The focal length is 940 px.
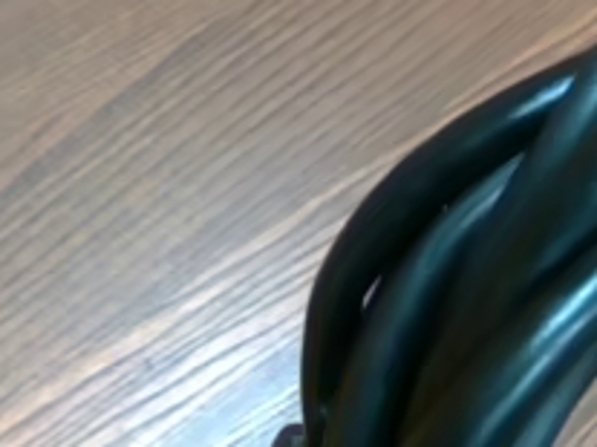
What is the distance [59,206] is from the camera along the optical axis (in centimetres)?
48.0

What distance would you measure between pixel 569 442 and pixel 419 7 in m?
0.252

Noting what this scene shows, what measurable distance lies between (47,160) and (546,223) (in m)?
0.442

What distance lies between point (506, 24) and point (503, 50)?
0.018 m

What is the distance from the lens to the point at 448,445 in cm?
7.3

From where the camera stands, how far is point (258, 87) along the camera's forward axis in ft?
1.666

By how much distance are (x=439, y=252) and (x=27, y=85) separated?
45.9 centimetres

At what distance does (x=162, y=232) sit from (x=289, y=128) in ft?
0.281

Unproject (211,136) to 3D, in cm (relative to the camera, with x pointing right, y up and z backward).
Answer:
(-4.4, 4.6, -49.6)

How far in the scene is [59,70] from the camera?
1.679 ft

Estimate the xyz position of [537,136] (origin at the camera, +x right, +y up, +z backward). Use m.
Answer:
(0.021, 0.007, -0.079)

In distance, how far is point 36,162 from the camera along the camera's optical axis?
490 millimetres

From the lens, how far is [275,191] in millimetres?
483

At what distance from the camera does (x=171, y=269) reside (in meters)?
0.467

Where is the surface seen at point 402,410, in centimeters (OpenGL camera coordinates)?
(0.9, -1.6, -8.2)

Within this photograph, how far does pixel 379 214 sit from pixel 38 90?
45.0 cm

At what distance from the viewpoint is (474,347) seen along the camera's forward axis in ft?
0.250

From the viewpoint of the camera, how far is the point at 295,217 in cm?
47.7
